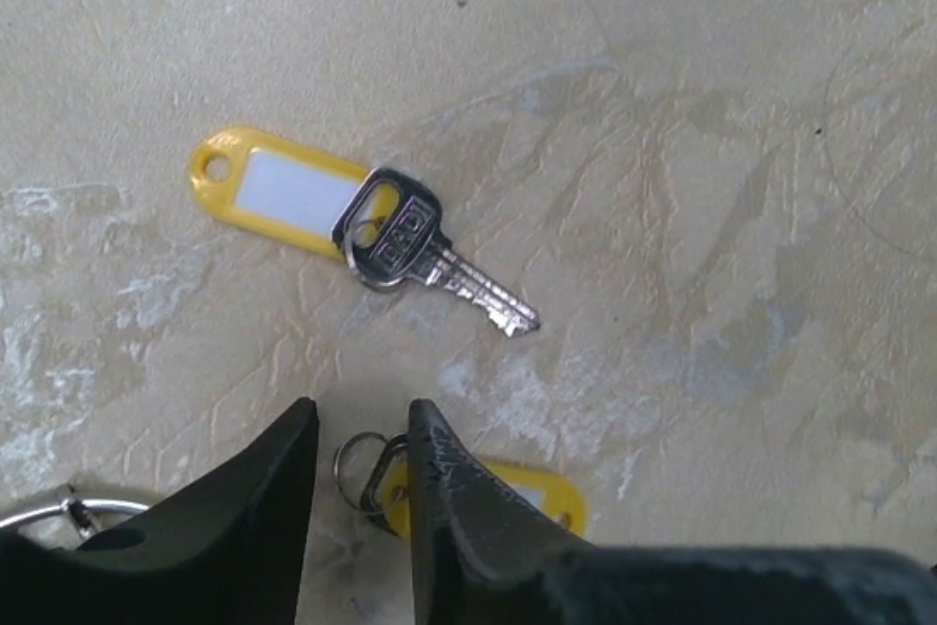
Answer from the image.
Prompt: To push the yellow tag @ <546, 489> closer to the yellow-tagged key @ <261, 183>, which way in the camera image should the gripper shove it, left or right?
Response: Left

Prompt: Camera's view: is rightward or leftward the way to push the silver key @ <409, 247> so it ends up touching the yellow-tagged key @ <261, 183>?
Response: Leftward

